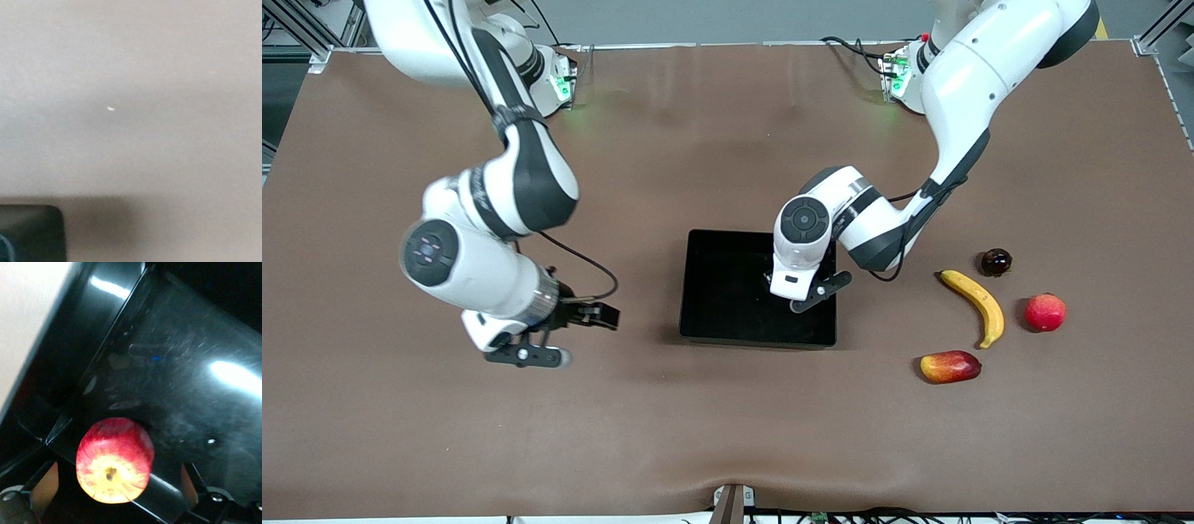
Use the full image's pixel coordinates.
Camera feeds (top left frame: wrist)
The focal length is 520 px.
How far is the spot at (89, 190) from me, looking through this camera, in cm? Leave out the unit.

43.3

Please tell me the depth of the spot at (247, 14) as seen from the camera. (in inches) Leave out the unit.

15.1

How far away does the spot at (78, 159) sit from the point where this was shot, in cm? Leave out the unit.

43.4

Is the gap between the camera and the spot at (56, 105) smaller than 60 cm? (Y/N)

Y

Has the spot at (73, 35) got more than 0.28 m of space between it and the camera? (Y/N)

Y

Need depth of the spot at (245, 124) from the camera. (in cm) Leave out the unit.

39.2

